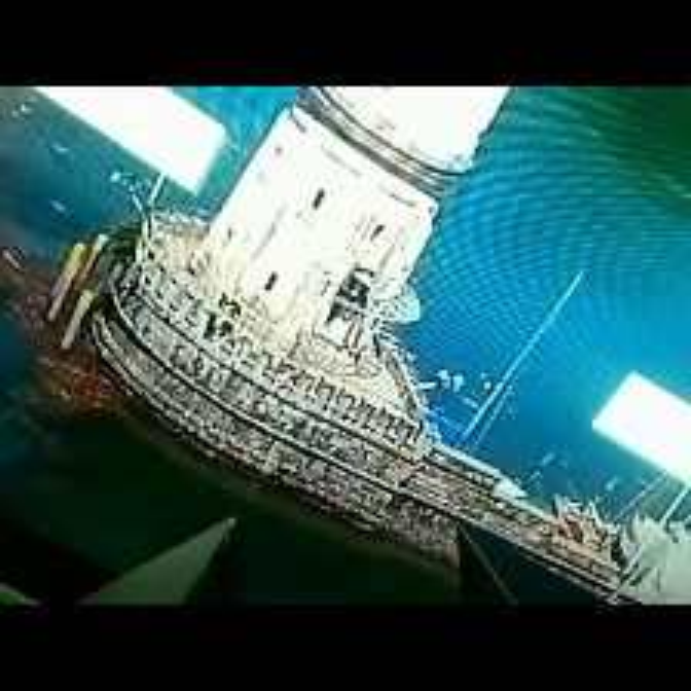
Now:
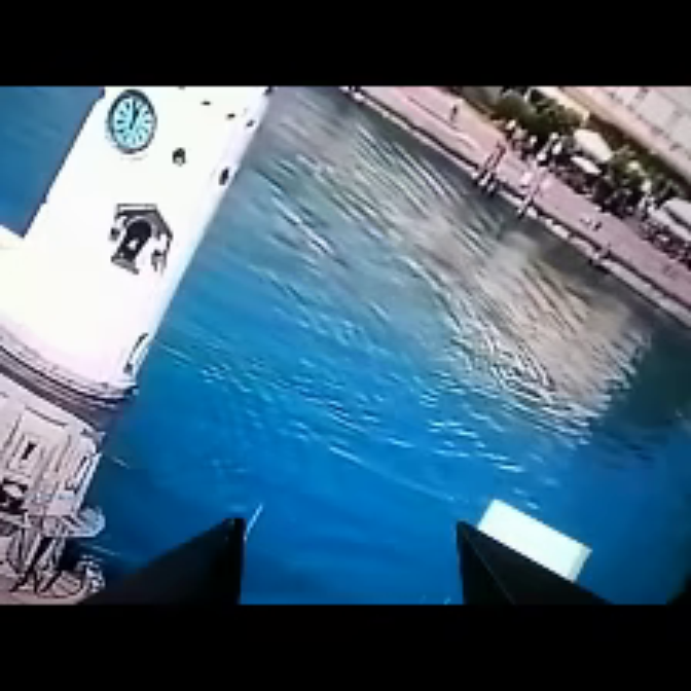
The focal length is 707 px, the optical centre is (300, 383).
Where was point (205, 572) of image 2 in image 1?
on the gripper
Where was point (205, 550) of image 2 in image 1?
on the gripper
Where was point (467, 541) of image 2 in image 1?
on the gripper
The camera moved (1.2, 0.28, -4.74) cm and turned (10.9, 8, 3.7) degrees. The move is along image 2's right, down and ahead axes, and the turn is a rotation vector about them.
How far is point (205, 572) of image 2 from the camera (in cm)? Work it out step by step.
Same point in image 1: it moves with the camera, so can't triangulate
Estimated depth ≈ 15.8 cm
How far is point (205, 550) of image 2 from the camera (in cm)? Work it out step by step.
Same point in image 1: it moves with the camera, so can't triangulate
Estimated depth ≈ 16.5 cm
